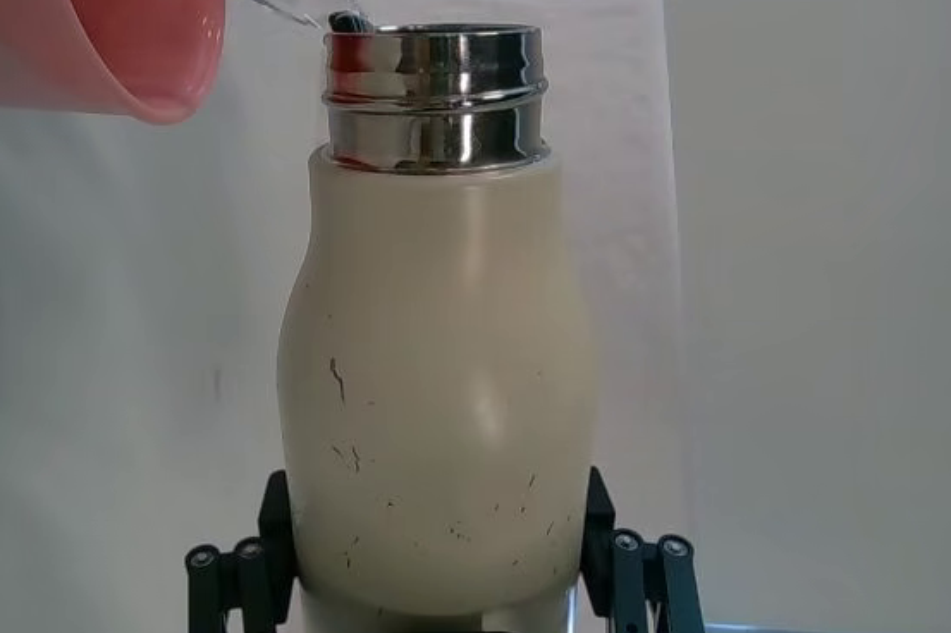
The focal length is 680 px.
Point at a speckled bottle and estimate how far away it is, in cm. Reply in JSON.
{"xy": [439, 367], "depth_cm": 12.0}
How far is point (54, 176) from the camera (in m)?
0.22
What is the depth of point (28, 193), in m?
0.21
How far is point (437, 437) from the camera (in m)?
0.12
